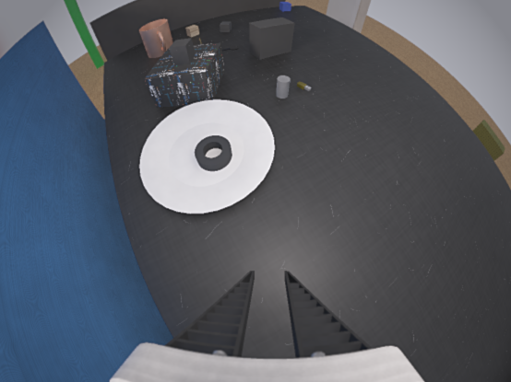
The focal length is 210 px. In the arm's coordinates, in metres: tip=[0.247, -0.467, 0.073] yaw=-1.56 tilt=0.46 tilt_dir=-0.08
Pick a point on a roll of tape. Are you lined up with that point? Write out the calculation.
Roll of tape: at (209, 145)
Spot straight below the gripper: (265, 278)
Gap right in the picture ≈ -0.098 m
Gap up in the picture ≈ 0.205 m
Picture right, in the arm's axes = (cos(yaw), sin(yaw)) = (cos(-1.56), sin(-1.56)) = (0.011, -1.000)
Picture up, in the arm's axes = (-sin(yaw), cos(yaw)) = (1.000, 0.011)
Move = gap right × picture right + gap up × picture up = -0.098 × (0.011, -1.000) + 0.205 × (1.000, 0.011) = (0.204, 0.100) m
Target = tip + move = (0.247, -0.467) + (0.204, 0.100) = (0.451, -0.367) m
Distance to move = √(0.204² + 0.100²) = 0.227 m
Lined up (within 0.02 m)? 0.227 ≥ 0.02, so no
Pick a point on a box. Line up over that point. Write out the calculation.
Box: at (186, 77)
Spot straight below the gripper: (265, 278)
Gap right in the picture ≈ -0.155 m
Gap up in the picture ≈ 0.325 m
Picture right, in the arm's axes = (cos(yaw), sin(yaw)) = (cos(-1.56), sin(-1.56)) = (0.011, -1.000)
Picture up, in the arm's axes = (-sin(yaw), cos(yaw)) = (1.000, 0.011)
Move = gap right × picture right + gap up × picture up = -0.155 × (0.011, -1.000) + 0.325 × (1.000, 0.011) = (0.323, 0.159) m
Target = tip + move = (0.247, -0.467) + (0.323, 0.159) = (0.570, -0.308) m
Distance to move = √(0.323² + 0.159²) = 0.360 m
Lined up already (within 0.02 m)? 0.360 ≥ 0.02, so no
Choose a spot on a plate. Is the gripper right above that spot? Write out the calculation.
Plate: at (181, 168)
Spot straight below the gripper: (265, 278)
Gap right in the picture ≈ -0.144 m
Gap up in the picture ≈ 0.167 m
Picture right, in the arm's axes = (cos(yaw), sin(yaw)) = (cos(-1.56), sin(-1.56)) = (0.011, -1.000)
Picture up, in the arm's axes = (-sin(yaw), cos(yaw)) = (1.000, 0.011)
Move = gap right × picture right + gap up × picture up = -0.144 × (0.011, -1.000) + 0.167 × (1.000, 0.011) = (0.165, 0.146) m
Target = tip + move = (0.247, -0.467) + (0.165, 0.146) = (0.412, -0.321) m
Distance to move = √(0.165² + 0.146²) = 0.220 m
Lined up (within 0.02 m)? 0.220 ≥ 0.02, so no
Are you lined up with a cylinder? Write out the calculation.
Cylinder: at (282, 86)
Spot straight below the gripper: (265, 278)
Gap right in the picture ≈ 0.026 m
Gap up in the picture ≈ 0.349 m
Picture right, in the arm's axes = (cos(yaw), sin(yaw)) = (cos(-1.56), sin(-1.56)) = (0.011, -1.000)
Picture up, in the arm's axes = (-sin(yaw), cos(yaw)) = (1.000, 0.011)
Move = gap right × picture right + gap up × picture up = 0.026 × (0.011, -1.000) + 0.349 × (1.000, 0.011) = (0.349, -0.022) m
Target = tip + move = (0.247, -0.467) + (0.349, -0.022) = (0.596, -0.489) m
Distance to move = √(0.349² + (-0.022)²) = 0.350 m
Lined up (within 0.02 m)? 0.350 ≥ 0.02, so no
